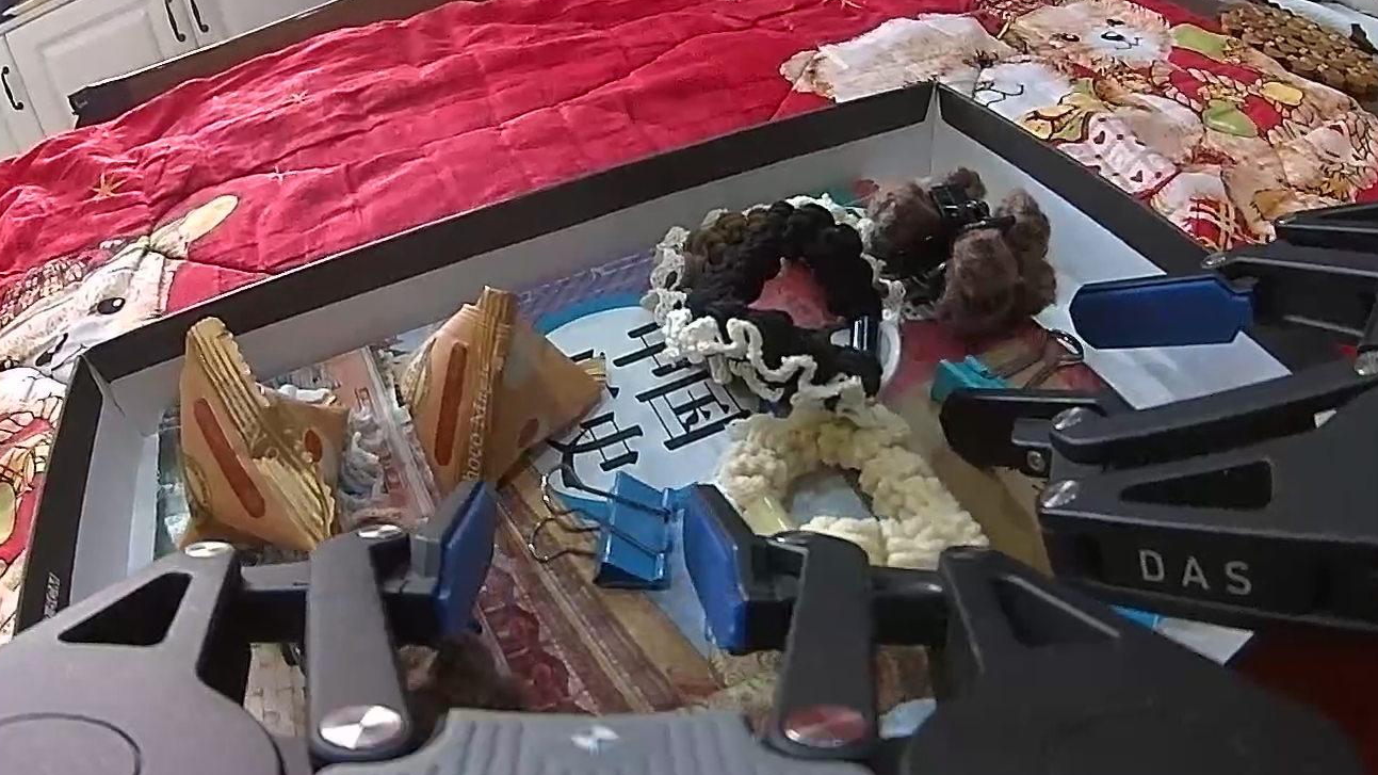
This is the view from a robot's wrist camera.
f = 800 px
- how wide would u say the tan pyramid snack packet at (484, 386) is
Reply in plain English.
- 4 centimetres or so.
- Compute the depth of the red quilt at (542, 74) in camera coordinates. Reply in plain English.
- That's 42 centimetres.
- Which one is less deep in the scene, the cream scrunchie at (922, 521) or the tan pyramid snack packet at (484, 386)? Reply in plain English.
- The cream scrunchie is in front.
